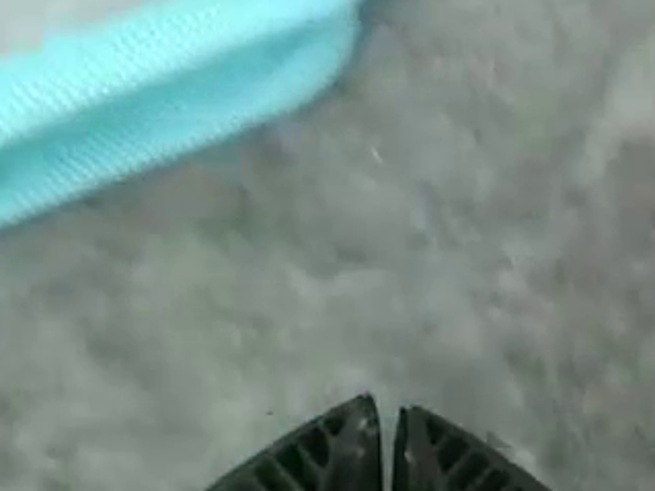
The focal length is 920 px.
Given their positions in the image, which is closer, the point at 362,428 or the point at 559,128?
the point at 362,428

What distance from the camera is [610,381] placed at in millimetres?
141

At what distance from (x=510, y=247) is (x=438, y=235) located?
0.039 ft

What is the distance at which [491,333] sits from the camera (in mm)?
143

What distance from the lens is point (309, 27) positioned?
14.3 centimetres

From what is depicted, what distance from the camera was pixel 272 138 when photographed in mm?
151

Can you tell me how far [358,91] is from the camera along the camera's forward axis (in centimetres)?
15.3

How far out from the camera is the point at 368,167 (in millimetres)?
150

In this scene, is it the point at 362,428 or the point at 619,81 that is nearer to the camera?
the point at 362,428

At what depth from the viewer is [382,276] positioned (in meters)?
0.146

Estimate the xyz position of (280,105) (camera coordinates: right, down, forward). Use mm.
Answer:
(-7, -22, 150)

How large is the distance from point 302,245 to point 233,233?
1.1 centimetres

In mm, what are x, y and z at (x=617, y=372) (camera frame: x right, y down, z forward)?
(46, 20, 142)

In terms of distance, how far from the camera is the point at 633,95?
0.497 ft

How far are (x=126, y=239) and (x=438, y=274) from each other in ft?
0.159

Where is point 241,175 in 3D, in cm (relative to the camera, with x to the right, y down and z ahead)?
(-1.3, -1.1, 15.0)

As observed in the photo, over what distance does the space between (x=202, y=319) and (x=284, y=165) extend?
0.090ft

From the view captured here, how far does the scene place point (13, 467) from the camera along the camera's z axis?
0.465ft

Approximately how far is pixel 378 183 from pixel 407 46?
24mm

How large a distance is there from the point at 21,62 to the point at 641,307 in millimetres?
98
